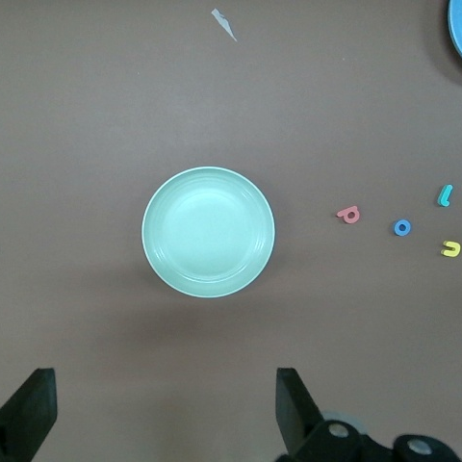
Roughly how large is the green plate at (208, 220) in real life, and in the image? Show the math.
True size ≈ 19.7 cm
Edges: (141, 231), (273, 231)
Apparent size = 273 − 141 = 132 px
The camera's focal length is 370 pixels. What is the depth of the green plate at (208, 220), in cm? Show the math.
Distance from the camera = focal length × true size ÷ apparent size = 370 × 19.7 ÷ 132 = 55.2 cm
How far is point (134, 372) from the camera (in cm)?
61.4
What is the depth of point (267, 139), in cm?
56.0
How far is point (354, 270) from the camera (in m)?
0.590
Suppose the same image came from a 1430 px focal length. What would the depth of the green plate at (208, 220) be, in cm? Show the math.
Distance from the camera = focal length × true size ÷ apparent size = 1430 × 19.7 ÷ 132 = 213.4 cm
